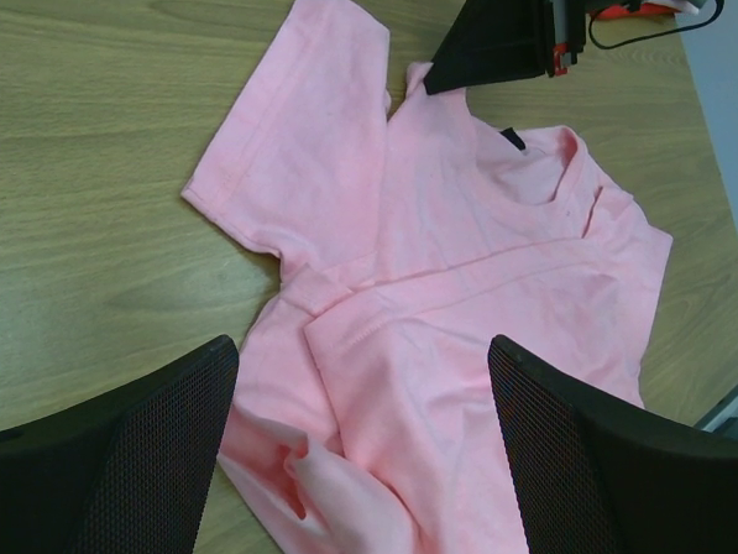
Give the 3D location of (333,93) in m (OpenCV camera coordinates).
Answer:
(-0.021, -0.109, 0.290)

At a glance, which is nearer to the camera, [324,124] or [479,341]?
[324,124]

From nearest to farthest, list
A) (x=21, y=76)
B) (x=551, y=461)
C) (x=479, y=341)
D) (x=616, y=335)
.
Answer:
(x=551, y=461)
(x=21, y=76)
(x=479, y=341)
(x=616, y=335)

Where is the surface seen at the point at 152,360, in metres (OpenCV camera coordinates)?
(-0.100, 0.039, 0.224)

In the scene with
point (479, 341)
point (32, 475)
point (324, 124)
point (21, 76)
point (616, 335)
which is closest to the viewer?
point (32, 475)

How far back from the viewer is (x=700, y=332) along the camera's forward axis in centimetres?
53.0

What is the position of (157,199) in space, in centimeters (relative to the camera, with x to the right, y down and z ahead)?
(-10.3, -3.8, 23.9)

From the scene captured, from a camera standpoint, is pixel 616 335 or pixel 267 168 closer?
pixel 267 168

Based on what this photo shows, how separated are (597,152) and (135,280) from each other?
1.431ft

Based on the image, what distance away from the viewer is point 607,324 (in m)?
0.404

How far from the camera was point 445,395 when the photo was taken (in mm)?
290

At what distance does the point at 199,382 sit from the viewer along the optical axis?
12.1cm

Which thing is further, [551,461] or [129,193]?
[129,193]

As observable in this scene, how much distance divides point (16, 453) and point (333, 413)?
0.205m

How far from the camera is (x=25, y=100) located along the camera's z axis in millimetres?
216

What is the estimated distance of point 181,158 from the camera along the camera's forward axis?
249 mm

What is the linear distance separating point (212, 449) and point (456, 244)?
24.6 centimetres

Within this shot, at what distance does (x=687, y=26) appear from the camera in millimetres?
653

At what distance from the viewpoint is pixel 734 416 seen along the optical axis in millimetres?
539

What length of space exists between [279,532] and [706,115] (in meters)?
0.743

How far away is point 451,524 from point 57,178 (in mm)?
257

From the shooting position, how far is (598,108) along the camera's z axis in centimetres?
49.2

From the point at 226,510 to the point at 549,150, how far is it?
377mm
